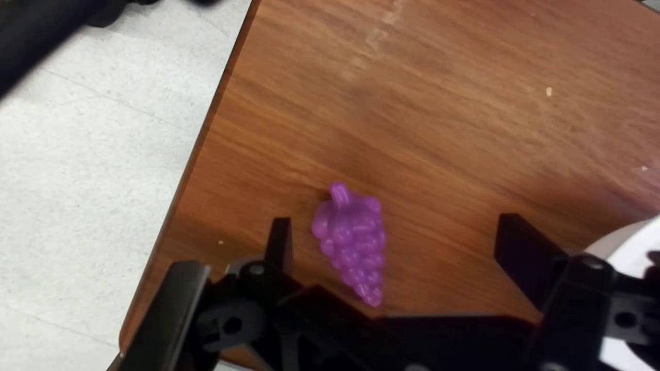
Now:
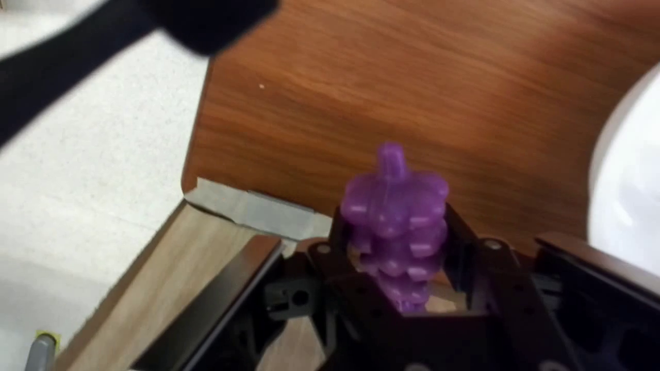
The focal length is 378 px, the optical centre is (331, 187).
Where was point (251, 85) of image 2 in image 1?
[207, 239]
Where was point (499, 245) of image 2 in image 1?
on the gripper
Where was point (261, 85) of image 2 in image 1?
[217, 240]
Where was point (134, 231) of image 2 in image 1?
[48, 332]
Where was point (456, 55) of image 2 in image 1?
[405, 222]
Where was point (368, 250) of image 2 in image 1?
moved
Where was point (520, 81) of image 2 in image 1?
[462, 247]
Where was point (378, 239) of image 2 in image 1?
moved
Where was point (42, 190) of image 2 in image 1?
out of view
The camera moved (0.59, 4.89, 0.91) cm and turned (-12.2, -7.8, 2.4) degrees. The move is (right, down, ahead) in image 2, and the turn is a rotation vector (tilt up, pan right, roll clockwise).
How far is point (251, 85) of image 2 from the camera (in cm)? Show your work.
Same point in image 1: (207, 239)
Lens distortion: small
Corrected for the turn = (207, 239) rotated by (12.2, 7.8, -2.4) degrees = (263, 162)
Disparity in y = 162 - 85 = 77 px
Pixels from centre = 162 - 187 = -25 px
Depth = (focal length * move down - pixels from centre * move ahead) / disparity = (378 * 4.89 - (-25) * 0.91) / 77 = (1848.42 - (-22.75)) / 77 = 1871.17 / 77 = 24.3 cm
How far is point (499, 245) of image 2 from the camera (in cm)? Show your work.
Same point in image 1: it moves with the camera, so can't triangulate
Depth ≈ 12.7 cm
